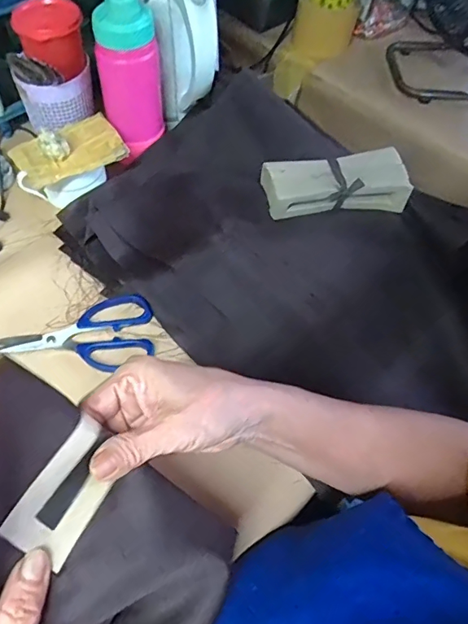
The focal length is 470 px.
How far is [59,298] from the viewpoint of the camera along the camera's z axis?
1.699ft

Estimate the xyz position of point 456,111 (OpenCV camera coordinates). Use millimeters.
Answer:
(364, -333, 814)

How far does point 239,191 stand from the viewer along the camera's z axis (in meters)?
0.60

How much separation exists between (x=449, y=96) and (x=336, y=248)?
1.423 ft

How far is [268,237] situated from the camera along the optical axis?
1.875 feet

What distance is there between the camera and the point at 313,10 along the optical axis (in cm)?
84.2

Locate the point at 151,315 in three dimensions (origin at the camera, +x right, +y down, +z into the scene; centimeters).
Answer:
(-9.2, 0.4, 51.1)

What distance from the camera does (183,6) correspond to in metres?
0.52

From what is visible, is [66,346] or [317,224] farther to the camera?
[317,224]

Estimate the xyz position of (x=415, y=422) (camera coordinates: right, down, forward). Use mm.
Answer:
(134, 83, 364)

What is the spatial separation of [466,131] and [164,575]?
82.7 cm

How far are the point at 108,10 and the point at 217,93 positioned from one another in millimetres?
166

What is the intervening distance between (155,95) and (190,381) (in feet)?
1.43

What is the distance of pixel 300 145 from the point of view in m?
0.61

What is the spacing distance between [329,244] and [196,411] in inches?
13.70

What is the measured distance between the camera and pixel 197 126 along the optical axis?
585 mm

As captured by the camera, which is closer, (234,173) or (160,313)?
(160,313)

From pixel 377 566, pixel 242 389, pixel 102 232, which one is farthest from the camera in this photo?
pixel 102 232

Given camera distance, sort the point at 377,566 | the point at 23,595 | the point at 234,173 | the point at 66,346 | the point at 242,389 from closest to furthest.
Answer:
the point at 23,595 < the point at 377,566 < the point at 242,389 < the point at 66,346 < the point at 234,173

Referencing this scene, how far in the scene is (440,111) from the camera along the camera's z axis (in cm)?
80.2

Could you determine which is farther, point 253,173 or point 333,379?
point 253,173

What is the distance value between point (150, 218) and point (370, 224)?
0.883 feet

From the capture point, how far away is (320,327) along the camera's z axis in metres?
0.50
